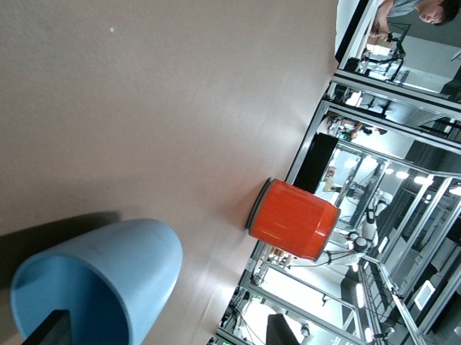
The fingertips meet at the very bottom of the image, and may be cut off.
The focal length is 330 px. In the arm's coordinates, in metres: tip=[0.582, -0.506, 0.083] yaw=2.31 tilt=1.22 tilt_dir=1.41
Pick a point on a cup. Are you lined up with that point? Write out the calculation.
Cup: pixel (98, 296)
Going straight down, the gripper lands at: (133, 310)
Gap right in the image ≈ 0.006 m, ignoring height (the point only appears left of the landing spot because of the viewpoint)
Gap up in the image ≈ -0.045 m, ignoring height (the point only appears above the landing spot because of the viewpoint)
Image right, in the arm's axes = (cos(yaw), sin(yaw)) = (cos(2.31), sin(2.31)) = (-0.674, 0.739)
Image up, in the arm's axes = (-sin(yaw), cos(yaw)) = (-0.739, -0.674)
Move = gap right · image right + gap up · image up = 0.006 · (-0.674, 0.739) + (-0.045) · (-0.739, -0.674) = (0.029, 0.035) m
New position = tip + move = (0.582, -0.506) + (0.029, 0.035) = (0.611, -0.471) m
Distance to move = √(0.029² + 0.035²) = 0.045 m
Lined up (within 0.02 m)? 0.045 ≥ 0.02, so no
